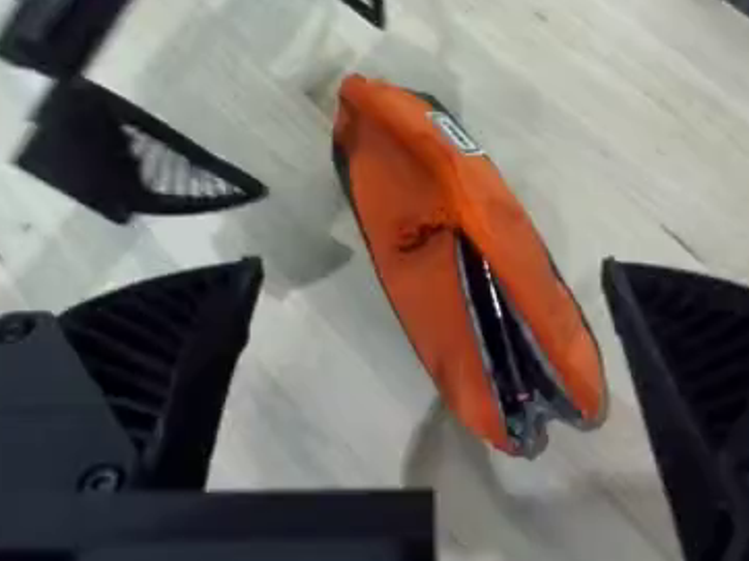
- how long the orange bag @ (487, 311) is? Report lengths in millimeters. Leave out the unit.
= 212
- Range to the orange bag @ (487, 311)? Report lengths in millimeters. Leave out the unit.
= 371
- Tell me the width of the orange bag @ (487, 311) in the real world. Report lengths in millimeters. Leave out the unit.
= 91
